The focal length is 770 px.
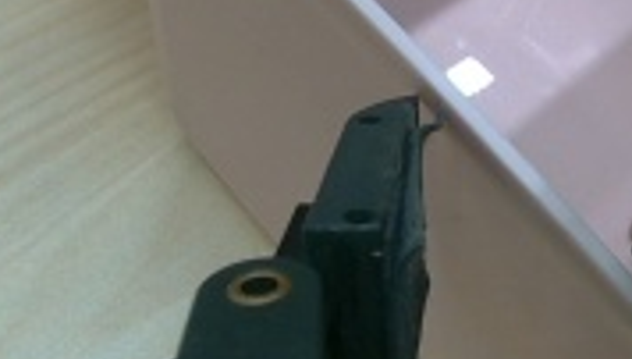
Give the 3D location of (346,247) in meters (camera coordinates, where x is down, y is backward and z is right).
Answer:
(0.006, -0.073, 0.003)

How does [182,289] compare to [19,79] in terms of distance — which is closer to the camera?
[182,289]

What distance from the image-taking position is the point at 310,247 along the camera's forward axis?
0.243ft

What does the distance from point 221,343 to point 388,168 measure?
27 millimetres

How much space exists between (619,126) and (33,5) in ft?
0.617

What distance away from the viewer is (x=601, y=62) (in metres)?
0.251

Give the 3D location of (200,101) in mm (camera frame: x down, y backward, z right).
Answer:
(-20, -205, -28)

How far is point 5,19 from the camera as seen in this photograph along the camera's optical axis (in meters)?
0.250

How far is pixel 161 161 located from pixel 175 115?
15 millimetres

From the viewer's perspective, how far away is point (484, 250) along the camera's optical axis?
0.113 m

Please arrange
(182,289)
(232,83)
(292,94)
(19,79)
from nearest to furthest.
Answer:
(292,94) < (232,83) < (182,289) < (19,79)

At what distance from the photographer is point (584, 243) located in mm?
88

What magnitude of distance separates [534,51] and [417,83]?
16.7cm

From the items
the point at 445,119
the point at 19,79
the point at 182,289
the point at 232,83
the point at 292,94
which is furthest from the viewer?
the point at 19,79

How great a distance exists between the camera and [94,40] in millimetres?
250

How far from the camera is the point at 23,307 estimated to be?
0.214m

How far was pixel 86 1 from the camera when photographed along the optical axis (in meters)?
0.256

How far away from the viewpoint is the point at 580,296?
9.4 cm

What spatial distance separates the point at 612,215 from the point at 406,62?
0.156m

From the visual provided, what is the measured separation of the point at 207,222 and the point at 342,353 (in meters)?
0.156

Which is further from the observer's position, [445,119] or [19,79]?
[19,79]

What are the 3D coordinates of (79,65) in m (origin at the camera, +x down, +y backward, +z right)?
(-0.035, -0.246, -0.068)

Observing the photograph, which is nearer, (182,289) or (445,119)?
(445,119)
